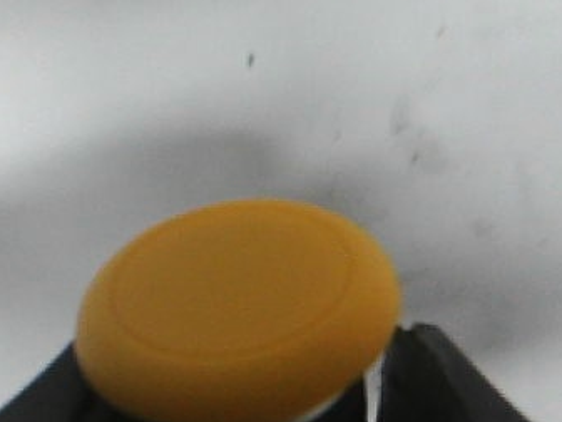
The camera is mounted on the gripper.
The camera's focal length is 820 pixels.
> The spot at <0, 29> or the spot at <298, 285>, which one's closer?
spot at <298, 285>
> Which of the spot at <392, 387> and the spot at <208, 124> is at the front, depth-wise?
spot at <392, 387>
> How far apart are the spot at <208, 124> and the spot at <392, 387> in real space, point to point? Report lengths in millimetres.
60
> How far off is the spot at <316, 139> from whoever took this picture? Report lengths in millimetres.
149
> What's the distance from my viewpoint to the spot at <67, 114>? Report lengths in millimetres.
142
